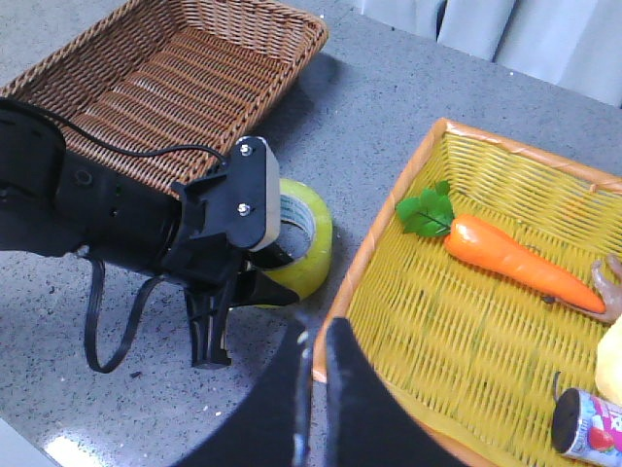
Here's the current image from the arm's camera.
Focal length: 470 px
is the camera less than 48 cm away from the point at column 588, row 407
Yep.

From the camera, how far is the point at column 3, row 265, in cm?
44.5 cm.

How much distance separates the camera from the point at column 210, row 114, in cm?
54.0 cm.

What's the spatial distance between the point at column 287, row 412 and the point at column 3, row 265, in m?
0.467 m.

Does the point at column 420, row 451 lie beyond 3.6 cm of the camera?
Yep.

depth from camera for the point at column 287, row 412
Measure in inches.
3.0 in.

